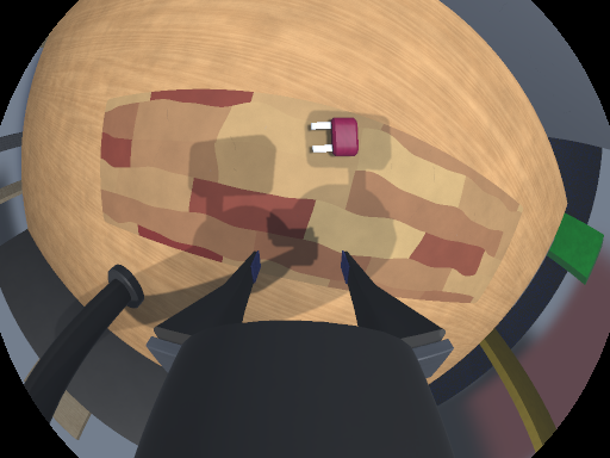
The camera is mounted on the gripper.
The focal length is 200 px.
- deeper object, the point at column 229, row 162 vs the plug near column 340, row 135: point at column 229, row 162
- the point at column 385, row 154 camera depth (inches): 7.3
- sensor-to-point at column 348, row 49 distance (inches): 5.7
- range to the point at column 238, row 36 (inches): 5.4
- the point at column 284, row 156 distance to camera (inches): 7.5
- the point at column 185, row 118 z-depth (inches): 6.7
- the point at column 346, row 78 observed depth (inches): 6.2
